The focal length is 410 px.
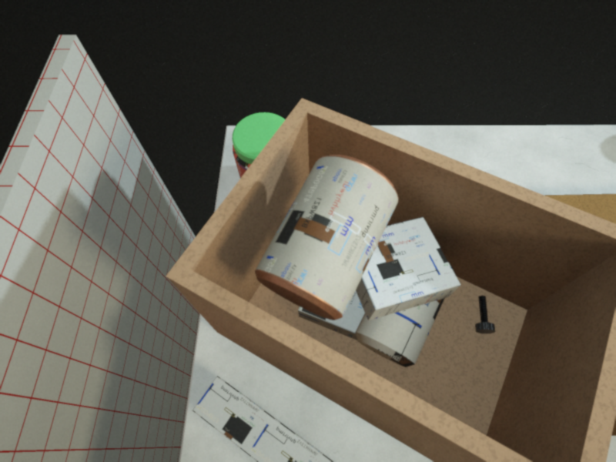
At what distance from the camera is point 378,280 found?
338mm

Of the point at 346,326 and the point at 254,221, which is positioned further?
the point at 346,326

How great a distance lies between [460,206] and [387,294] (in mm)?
108

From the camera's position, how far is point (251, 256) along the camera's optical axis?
1.322 feet

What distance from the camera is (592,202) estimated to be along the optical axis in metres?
0.47

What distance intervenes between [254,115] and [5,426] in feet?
1.26

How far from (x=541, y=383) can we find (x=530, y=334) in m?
0.08

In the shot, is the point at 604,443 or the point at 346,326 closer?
the point at 604,443

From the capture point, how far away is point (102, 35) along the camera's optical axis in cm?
184.2

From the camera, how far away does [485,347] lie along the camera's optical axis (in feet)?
1.42

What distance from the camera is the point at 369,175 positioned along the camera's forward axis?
0.975ft

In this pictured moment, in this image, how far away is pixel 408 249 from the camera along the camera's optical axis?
357 millimetres

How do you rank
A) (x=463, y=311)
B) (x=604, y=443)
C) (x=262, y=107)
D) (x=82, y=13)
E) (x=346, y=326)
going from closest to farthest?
(x=604, y=443) → (x=346, y=326) → (x=463, y=311) → (x=262, y=107) → (x=82, y=13)

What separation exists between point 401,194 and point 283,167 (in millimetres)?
117

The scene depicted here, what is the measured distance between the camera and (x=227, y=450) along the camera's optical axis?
0.40 m

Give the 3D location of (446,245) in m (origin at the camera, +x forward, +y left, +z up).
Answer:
(0.427, -0.145, -0.015)

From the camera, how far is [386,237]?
0.36 metres

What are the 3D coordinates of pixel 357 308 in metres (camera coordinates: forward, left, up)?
(0.428, -0.052, -0.081)

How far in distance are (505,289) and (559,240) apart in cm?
11.5

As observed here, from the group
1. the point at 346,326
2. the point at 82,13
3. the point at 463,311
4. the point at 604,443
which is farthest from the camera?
the point at 82,13

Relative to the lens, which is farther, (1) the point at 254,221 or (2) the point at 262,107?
(2) the point at 262,107

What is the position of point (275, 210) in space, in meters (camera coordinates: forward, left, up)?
(0.406, 0.033, 0.020)

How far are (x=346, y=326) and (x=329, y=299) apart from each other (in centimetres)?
15.3
